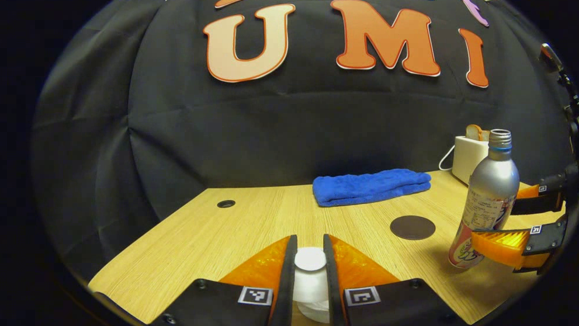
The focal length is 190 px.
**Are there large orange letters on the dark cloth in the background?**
Yes, there are.

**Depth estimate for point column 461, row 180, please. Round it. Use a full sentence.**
Looking through the camera, point column 461, row 180 is about 42 centimeters away.

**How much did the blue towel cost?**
The photo doesn't show what the towel cost, so I can't tell.

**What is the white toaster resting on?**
The white toaster is on the wooden table.

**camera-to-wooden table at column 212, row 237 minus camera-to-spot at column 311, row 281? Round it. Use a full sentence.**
Seen from the camera, the wooden table at column 212, row 237 lies further off than the spot at column 311, row 281 by about 27 centimeters.

